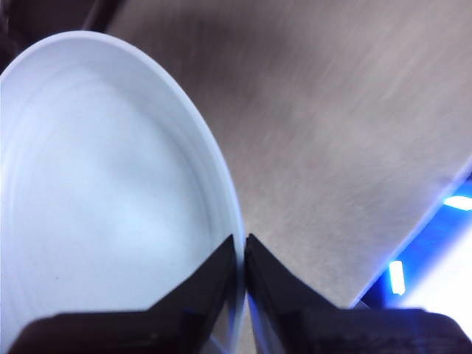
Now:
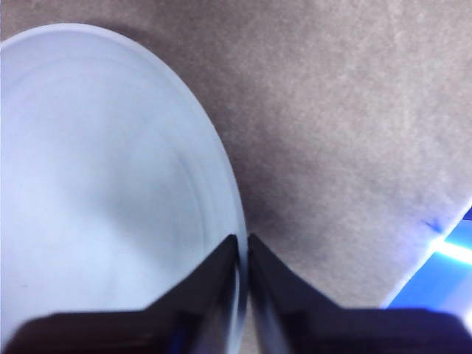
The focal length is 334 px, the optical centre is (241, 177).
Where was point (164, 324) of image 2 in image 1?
on the gripper
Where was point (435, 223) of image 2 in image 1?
[454, 180]
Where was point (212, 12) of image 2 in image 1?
[313, 56]
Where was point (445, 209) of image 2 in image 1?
[461, 172]
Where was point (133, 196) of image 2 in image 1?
[268, 169]
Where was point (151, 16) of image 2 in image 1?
[274, 60]
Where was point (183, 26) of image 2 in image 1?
[294, 65]
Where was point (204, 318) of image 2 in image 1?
on the gripper
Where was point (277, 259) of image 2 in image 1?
on the gripper
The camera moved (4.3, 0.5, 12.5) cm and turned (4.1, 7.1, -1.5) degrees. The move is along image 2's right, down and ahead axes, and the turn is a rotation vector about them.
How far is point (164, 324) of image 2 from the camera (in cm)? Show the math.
In image 1: it moves with the camera, so can't triangulate
Depth ≈ 5.5 cm
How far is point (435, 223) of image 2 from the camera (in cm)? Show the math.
In image 1: (454, 180)
Lens distortion: small
With the camera's turn undone = (454, 180) rotated by (-4.1, -7.1, 1.5) degrees = (400, 208)
Parallax in x = 400 - 435 = -35 px
Pixels from centre = 400 - 241 = 159 px
Depth = (focal length × move right - pixels from centre × move ahead) / parallax = (334 × 4.3 - 159 × 12.5) / (-35) = (1436.2 - 1987.5) / (-35) = -551.3 / (-35) = 15.8 cm
